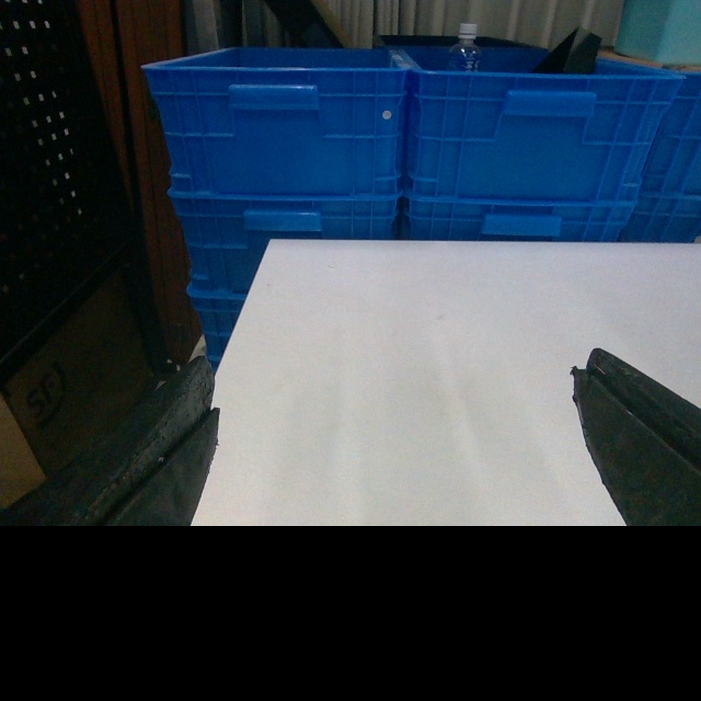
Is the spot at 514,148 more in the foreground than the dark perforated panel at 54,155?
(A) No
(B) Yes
B
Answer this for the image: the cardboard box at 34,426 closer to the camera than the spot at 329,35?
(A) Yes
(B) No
A
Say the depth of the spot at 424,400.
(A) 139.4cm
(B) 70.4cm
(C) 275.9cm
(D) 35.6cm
D
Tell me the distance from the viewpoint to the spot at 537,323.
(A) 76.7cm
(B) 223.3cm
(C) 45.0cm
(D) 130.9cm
C
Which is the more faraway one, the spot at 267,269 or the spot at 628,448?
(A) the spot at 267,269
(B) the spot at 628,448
A
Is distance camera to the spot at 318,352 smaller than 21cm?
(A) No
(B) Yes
A
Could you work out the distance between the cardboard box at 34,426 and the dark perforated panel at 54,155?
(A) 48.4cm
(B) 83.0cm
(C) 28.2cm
A
